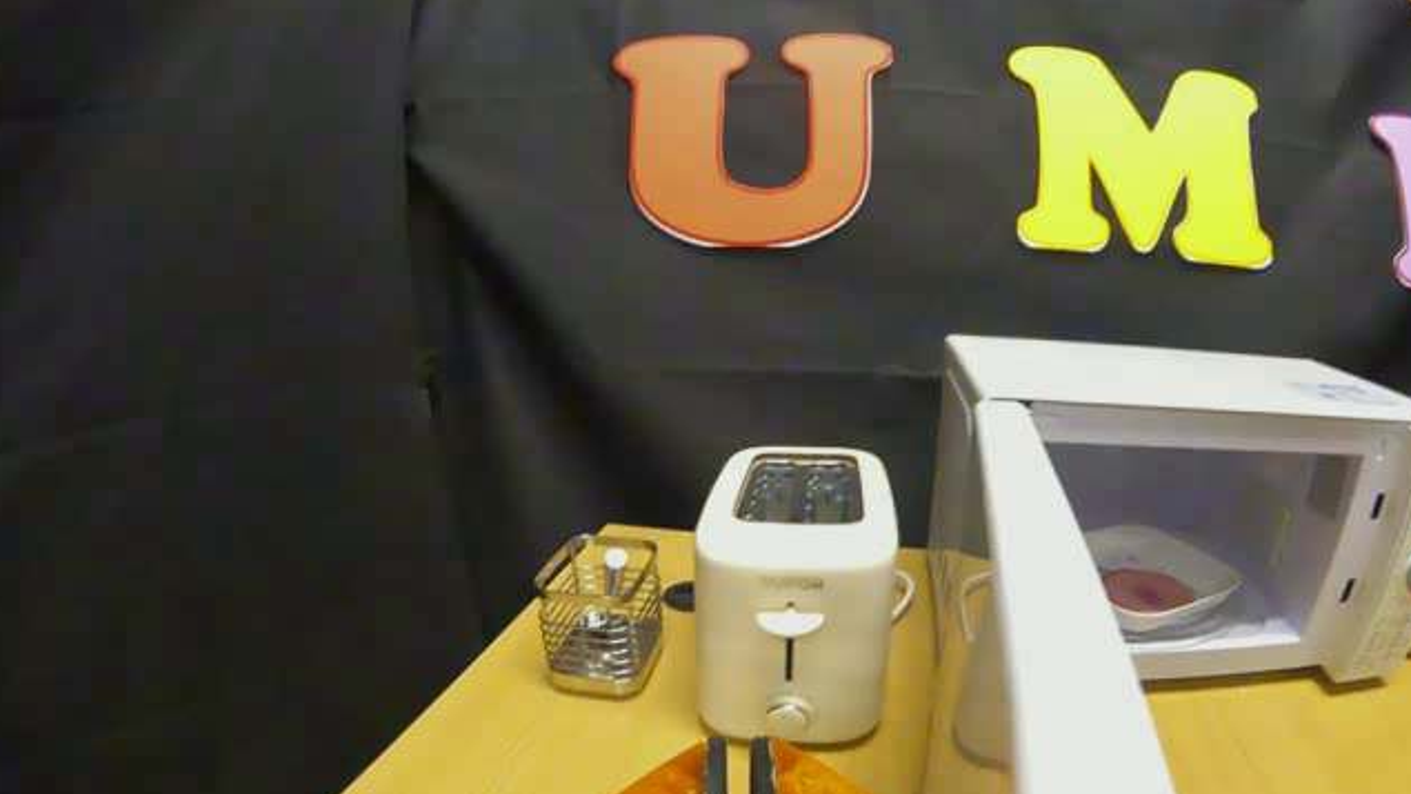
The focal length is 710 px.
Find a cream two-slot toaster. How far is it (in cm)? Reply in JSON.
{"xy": [794, 592], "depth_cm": 36.5}
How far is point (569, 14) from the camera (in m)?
0.657
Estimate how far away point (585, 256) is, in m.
0.718
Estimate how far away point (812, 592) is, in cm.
36.5
